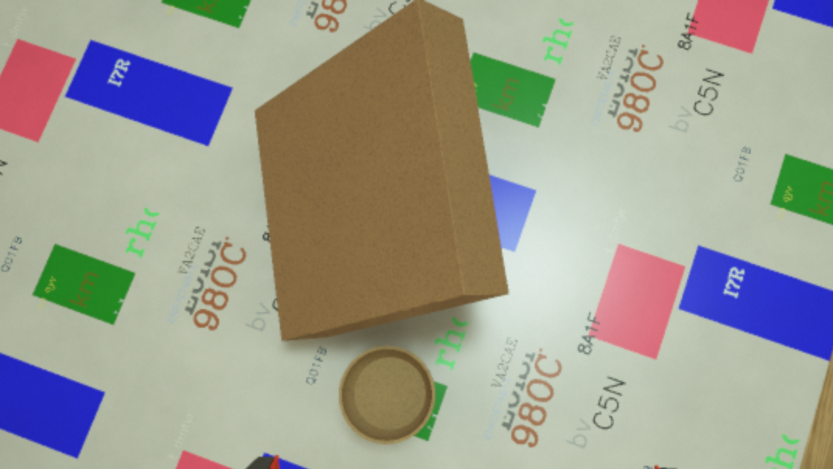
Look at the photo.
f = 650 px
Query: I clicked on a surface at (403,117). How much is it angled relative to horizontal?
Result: around 41°
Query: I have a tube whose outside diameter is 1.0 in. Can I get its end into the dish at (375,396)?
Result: yes
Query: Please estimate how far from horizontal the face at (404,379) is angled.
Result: around 0°
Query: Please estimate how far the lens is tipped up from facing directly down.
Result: around 12°
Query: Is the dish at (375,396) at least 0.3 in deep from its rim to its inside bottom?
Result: yes
